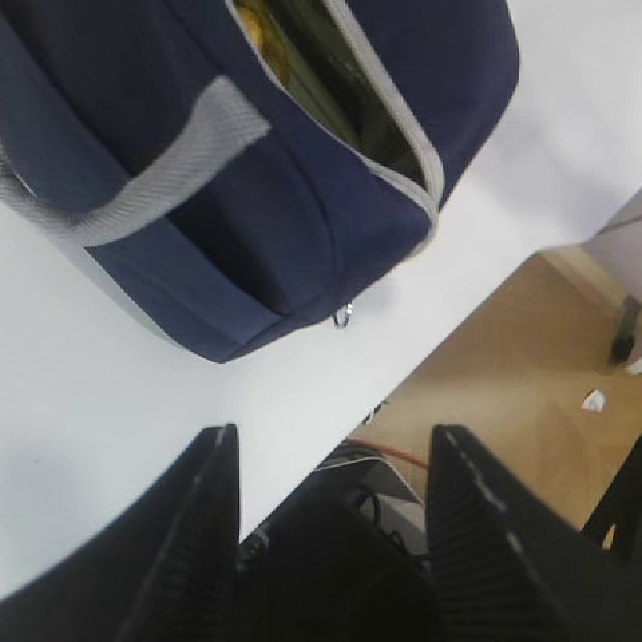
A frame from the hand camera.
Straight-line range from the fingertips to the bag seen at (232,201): 15 centimetres.
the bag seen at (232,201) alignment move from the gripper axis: 4 centimetres to the left, 2 centimetres up.
